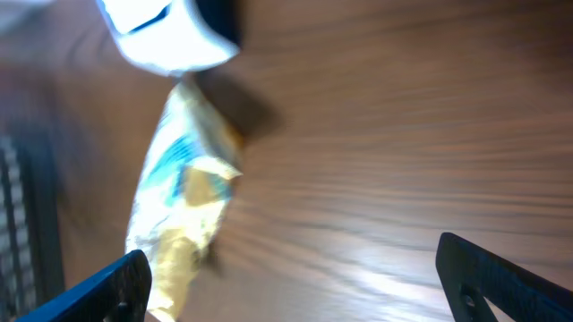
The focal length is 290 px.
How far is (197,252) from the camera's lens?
298mm

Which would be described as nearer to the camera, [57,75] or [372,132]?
[372,132]

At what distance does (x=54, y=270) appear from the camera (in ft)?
1.687

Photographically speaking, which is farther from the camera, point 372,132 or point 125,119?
point 125,119

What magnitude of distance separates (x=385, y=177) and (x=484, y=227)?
67 mm

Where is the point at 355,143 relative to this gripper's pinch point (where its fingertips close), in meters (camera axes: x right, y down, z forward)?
(0.054, -0.047, 0.122)

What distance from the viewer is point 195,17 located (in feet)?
0.708

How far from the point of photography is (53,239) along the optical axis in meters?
0.510

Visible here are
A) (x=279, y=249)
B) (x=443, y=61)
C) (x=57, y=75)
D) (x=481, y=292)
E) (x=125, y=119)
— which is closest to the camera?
(x=481, y=292)

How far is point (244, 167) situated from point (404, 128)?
0.145 meters

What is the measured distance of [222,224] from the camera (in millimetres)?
299

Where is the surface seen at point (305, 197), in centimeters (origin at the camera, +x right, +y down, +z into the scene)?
(1.8, 3.2, 24.4)

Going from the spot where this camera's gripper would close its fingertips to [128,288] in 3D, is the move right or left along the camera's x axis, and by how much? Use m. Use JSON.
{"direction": "left", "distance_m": 0.045}

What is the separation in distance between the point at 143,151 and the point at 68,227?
0.275m

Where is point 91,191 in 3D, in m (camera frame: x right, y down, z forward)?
(-0.292, 0.049, 0.438)

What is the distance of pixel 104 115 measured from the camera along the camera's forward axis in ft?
1.287

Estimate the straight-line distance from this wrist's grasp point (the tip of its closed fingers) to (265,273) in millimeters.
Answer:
198

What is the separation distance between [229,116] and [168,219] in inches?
4.23

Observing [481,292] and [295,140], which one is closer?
[481,292]

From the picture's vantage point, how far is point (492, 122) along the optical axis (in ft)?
0.562

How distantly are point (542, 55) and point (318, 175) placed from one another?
6.08 inches

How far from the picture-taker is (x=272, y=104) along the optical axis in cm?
25.0

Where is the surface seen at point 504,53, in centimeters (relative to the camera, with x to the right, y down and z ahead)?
(12.6, -6.1, 16.5)

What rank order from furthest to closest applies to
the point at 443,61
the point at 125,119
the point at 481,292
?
the point at 125,119 → the point at 443,61 → the point at 481,292

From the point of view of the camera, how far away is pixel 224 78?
275 mm

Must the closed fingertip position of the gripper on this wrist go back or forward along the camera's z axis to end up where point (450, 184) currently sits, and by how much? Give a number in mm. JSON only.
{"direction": "forward", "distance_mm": 92}

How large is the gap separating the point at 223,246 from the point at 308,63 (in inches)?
7.89
